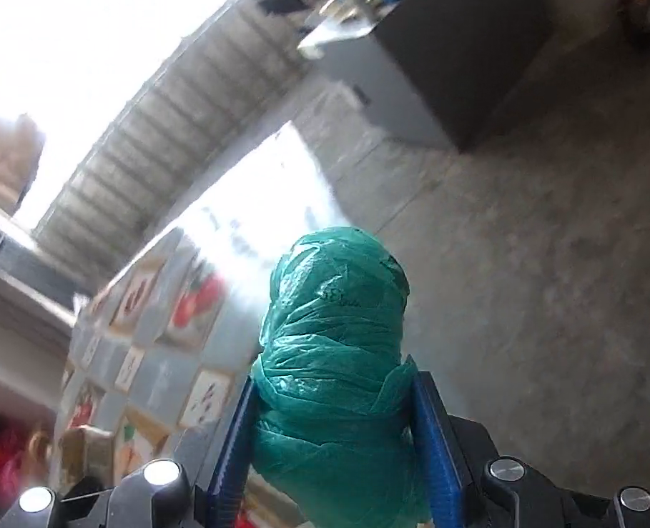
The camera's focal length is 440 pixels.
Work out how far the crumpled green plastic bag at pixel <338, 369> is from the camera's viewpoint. approx. 108 millimetres
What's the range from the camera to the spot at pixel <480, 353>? approx. 710 millimetres
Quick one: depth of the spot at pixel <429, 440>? approx. 91 millimetres
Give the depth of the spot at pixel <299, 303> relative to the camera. approx. 123 millimetres
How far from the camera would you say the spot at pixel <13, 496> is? approx. 941 millimetres
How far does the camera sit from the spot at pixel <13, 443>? approx. 1059 millimetres
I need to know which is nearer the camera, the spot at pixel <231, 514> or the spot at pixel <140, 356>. the spot at pixel <231, 514>
